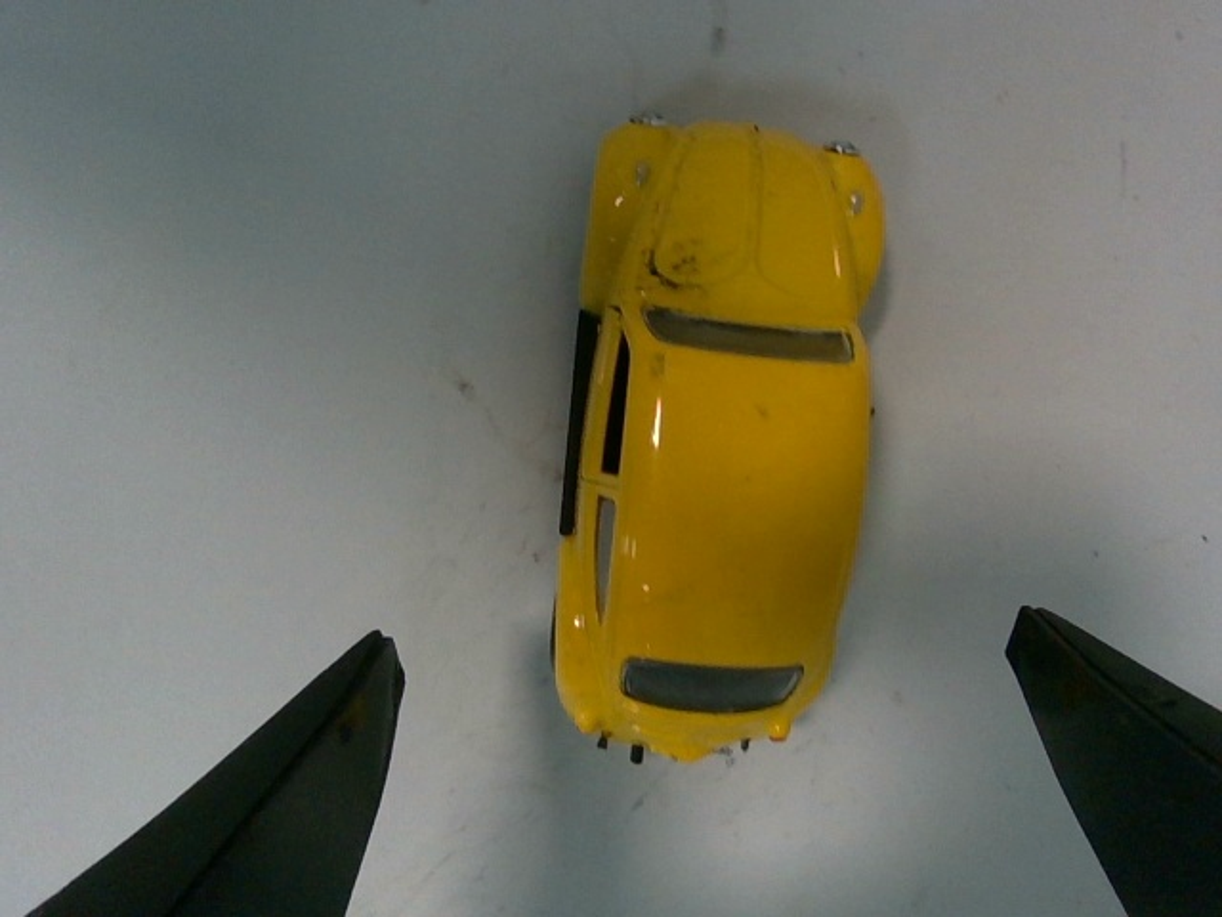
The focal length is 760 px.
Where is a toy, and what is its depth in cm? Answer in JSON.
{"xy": [724, 430], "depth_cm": 9.8}
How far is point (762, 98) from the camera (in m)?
0.137
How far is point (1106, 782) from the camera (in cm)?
8.4
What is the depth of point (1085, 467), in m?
0.154
